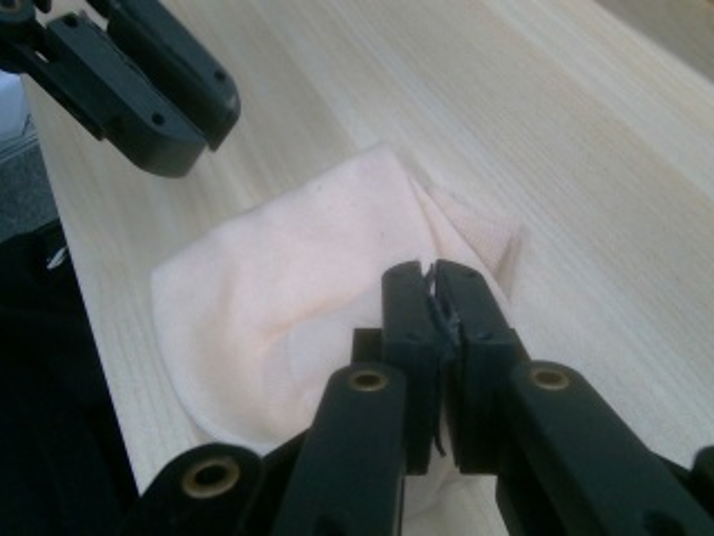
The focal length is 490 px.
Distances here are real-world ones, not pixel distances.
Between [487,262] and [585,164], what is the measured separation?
0.05m

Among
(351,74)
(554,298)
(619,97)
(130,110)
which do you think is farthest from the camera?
(351,74)

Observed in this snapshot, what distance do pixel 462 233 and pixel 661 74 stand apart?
9.7 cm

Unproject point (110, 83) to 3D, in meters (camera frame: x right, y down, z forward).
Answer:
(-0.057, -0.043, 0.115)

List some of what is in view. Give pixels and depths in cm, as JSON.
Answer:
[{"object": "cloth", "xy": [280, 291], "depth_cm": 13.9}]

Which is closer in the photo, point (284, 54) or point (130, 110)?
point (130, 110)

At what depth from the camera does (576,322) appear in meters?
0.14

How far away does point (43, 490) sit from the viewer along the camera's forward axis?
208 millimetres

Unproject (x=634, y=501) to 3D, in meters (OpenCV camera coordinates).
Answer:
(0.025, 0.021, 0.043)

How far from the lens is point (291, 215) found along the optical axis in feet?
0.49

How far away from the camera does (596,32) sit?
0.18 metres

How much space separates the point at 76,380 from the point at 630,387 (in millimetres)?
241

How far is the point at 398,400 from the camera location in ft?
0.20

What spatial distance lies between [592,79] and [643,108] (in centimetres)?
2.1

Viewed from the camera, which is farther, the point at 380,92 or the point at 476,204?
the point at 380,92

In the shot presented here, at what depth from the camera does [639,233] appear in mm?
145

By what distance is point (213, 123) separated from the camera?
134 mm

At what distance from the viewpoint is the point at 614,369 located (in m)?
0.13
